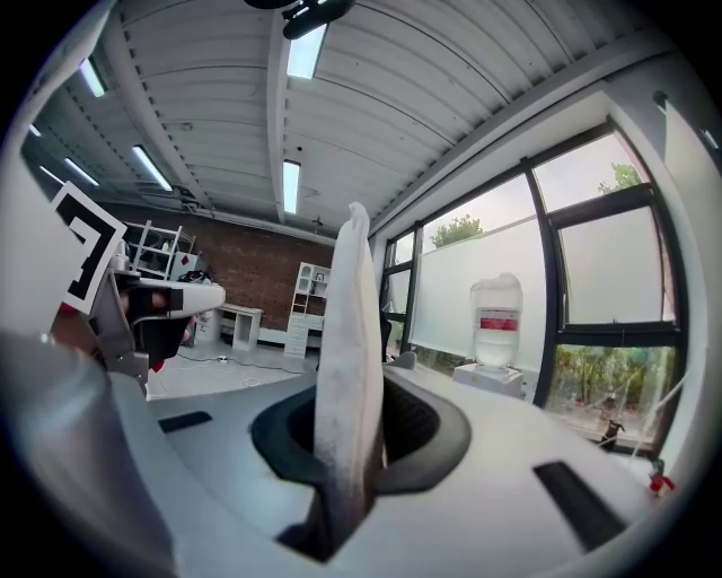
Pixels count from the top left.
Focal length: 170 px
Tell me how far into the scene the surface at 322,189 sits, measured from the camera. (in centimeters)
I'd estimate 246.4cm.
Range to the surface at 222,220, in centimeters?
It's about 295.5cm away.
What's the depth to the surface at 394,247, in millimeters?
Close to 3295mm.
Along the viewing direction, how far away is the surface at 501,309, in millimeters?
Somewhere near 690mm.
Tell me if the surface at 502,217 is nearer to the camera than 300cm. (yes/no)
Yes.
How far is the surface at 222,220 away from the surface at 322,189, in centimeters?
Estimated: 251.8cm.
